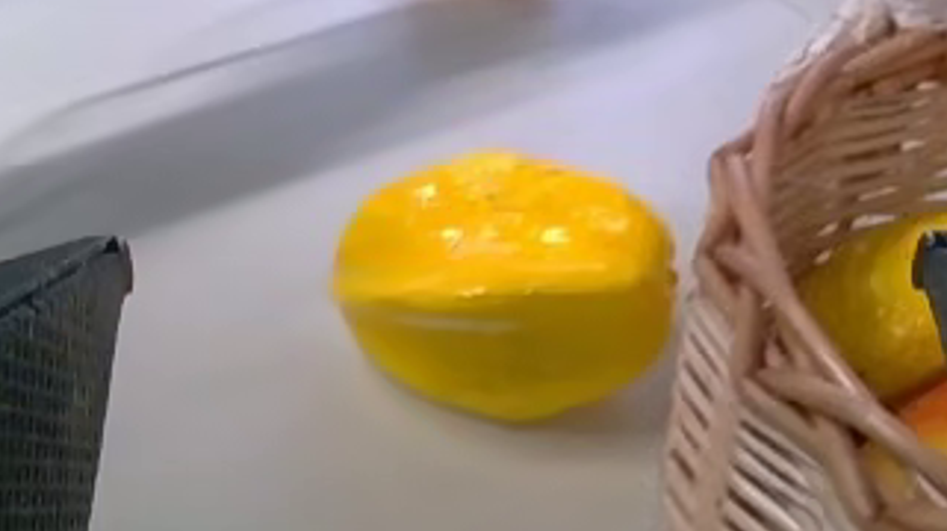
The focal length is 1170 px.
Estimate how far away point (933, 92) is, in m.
0.285
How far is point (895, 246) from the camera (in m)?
0.289
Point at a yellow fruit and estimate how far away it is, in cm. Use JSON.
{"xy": [505, 287], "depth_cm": 27.8}
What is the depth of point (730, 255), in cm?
21.7
